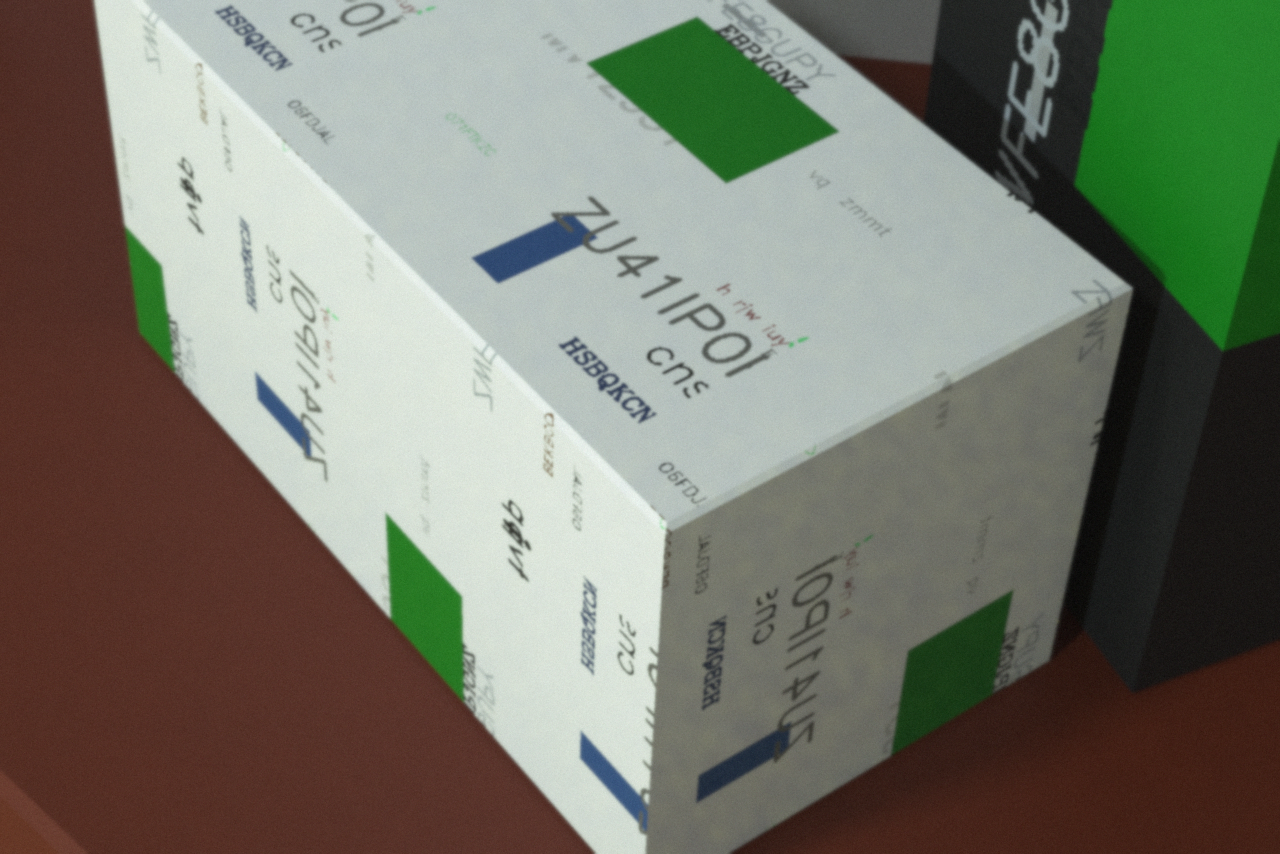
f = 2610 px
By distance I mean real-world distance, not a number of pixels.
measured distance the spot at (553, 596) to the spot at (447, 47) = 81 millimeters.
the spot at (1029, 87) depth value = 357 millimeters.
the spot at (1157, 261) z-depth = 339 millimeters.
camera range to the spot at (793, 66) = 360 millimeters.
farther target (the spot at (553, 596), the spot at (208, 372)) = The spot at (208, 372).
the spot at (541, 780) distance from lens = 361 millimeters.
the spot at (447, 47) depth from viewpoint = 361 millimeters.
